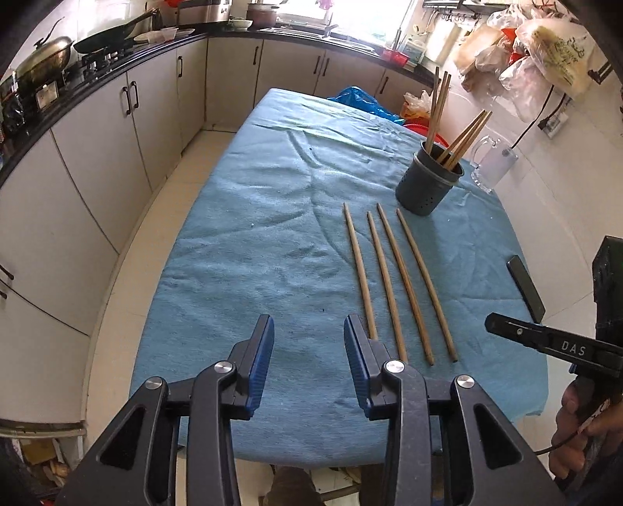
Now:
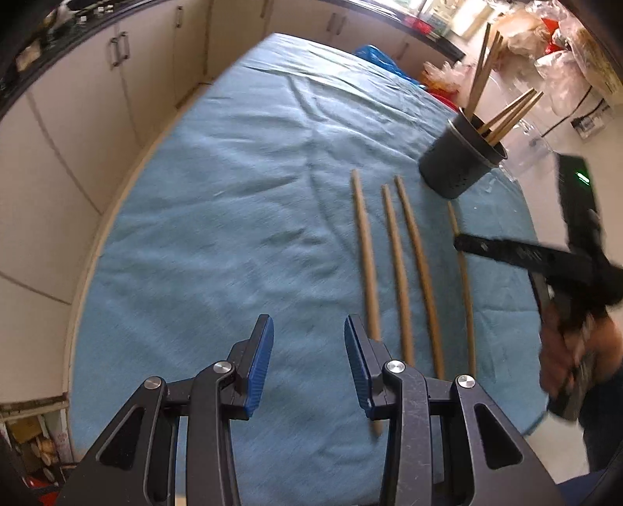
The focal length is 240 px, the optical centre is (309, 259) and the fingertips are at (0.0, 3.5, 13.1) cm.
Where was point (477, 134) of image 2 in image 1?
[436, 163]
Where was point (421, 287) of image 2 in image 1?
[403, 283]
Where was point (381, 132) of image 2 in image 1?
[364, 171]
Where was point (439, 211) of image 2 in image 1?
[414, 226]
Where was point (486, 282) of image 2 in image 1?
[463, 276]
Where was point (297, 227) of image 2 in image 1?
[308, 245]
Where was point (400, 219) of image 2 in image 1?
[382, 235]
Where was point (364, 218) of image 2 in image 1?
[355, 236]
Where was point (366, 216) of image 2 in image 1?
[356, 235]
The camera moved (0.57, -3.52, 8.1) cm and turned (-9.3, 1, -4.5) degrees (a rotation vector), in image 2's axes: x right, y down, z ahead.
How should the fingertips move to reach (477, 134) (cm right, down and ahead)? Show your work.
Same point in image 1: (436, 163)
Lens distortion: too large to triangulate
Depth by eye ≈ 17.9 cm
Right of the camera ≈ 17.6 cm
Down from the camera ≈ -13.1 cm
From the fingertips = (right, down, depth) - fingertips = (17.6, -13.1, 17.9) - (0.0, 3.5, 13.1) = (17.6, -16.6, 4.8) cm
Between the fingers? no
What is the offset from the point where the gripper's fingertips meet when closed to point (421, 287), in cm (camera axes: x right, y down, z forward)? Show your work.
Same point in image 1: (403, 283)
Lens distortion: small
Corrected for the turn = (403, 283) rotated by (9.3, -1, 4.5) degrees = (397, 251)
Parallax in y = 251 - 287 = -36 px
Pixels from centre = 251 - 259 = -8 px
Depth = (focal length * move down - pixels from centre * move ahead) / parallax = (240 * (-3.52) - (-8) * 8.1) / (-36) = (-844.8 - (-64.8)) / (-36) = -780 / (-36) = 21.7 cm
Right of the camera ≈ 11.0 cm
Down from the camera ≈ 2.8 cm
From the fingertips = (right, down, depth) - fingertips = (11.0, 2.8, 21.7) - (0.0, 3.5, 13.1) = (11.0, -0.7, 8.6) cm
Between the fingers? no
